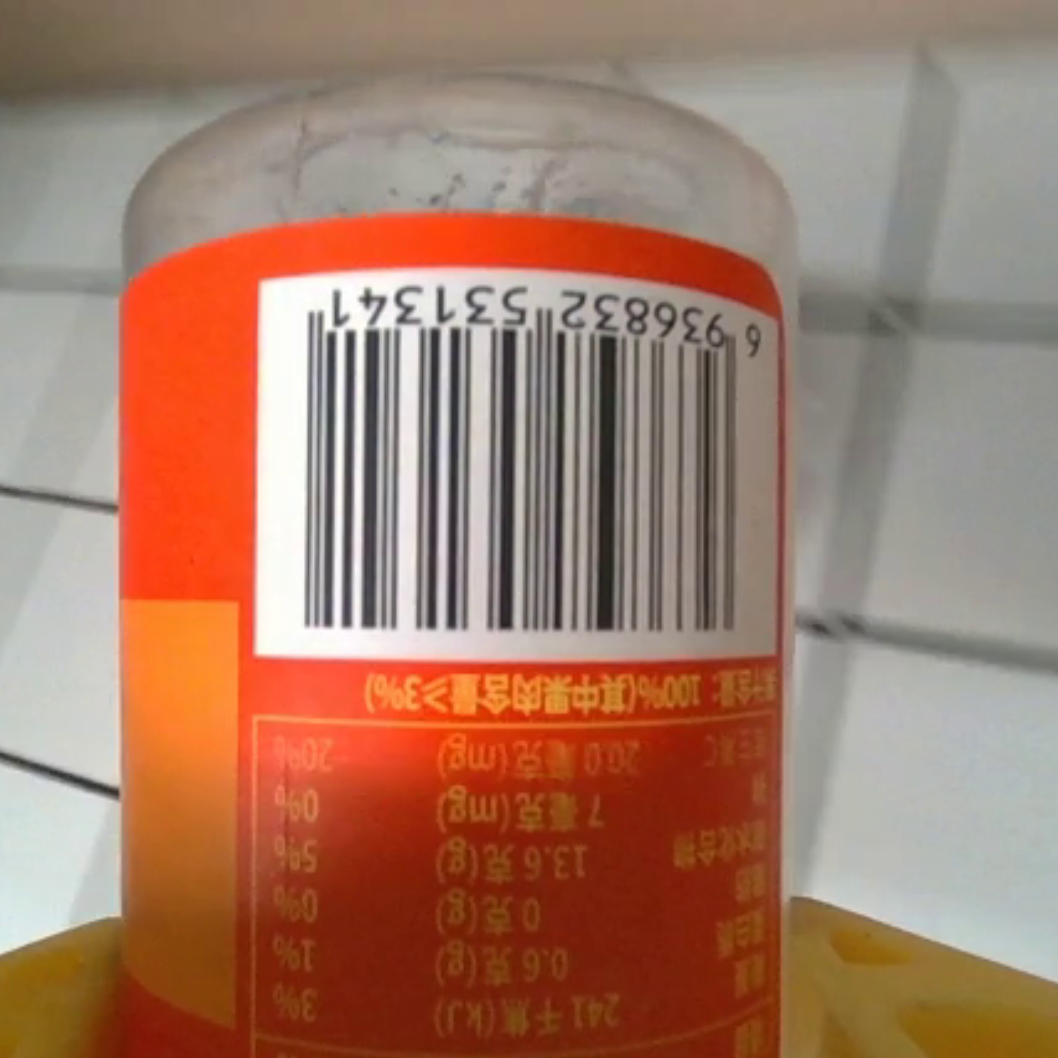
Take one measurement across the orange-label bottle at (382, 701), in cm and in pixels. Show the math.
Physical size ≈ 4.7 cm
Edge pixels: (125, 701), (784, 701)
Apparent size = 784 - 125 = 659 px
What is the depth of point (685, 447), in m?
0.06
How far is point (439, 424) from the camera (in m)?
0.06
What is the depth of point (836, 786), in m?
0.25
